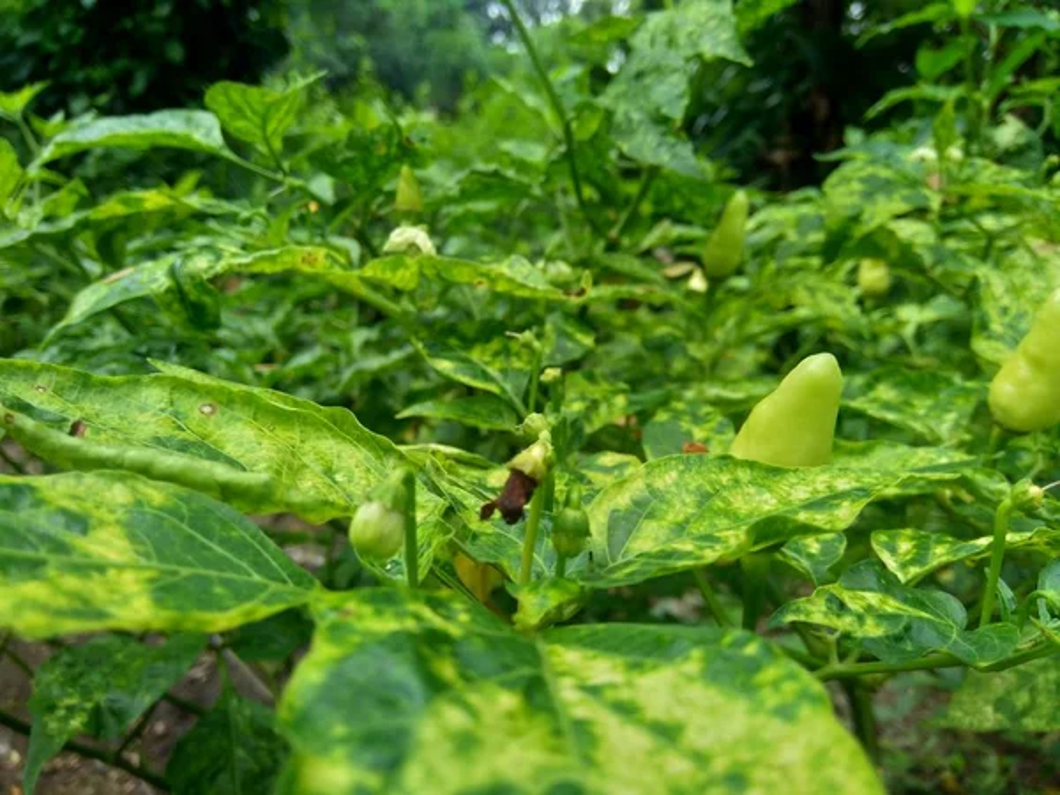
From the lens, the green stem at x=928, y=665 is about 10 inches away.
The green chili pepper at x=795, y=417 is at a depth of 10 inches.
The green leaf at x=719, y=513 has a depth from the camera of 9 inches.
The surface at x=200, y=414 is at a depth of 9 inches.
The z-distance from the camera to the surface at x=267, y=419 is 10 inches.
